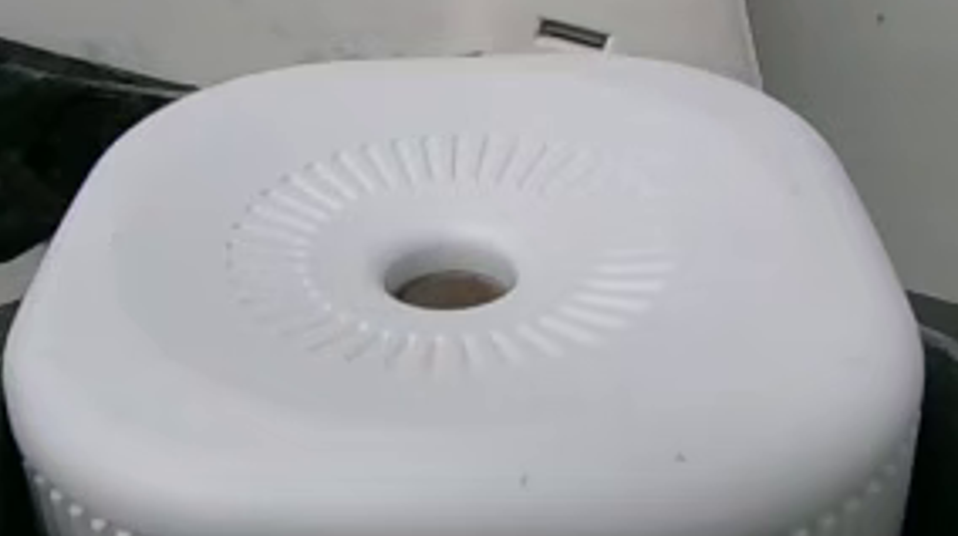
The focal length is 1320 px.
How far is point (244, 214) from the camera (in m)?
0.093
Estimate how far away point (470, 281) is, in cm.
9.0
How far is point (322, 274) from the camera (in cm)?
8.6
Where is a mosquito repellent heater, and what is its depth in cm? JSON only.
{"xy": [460, 399], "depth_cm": 7.1}
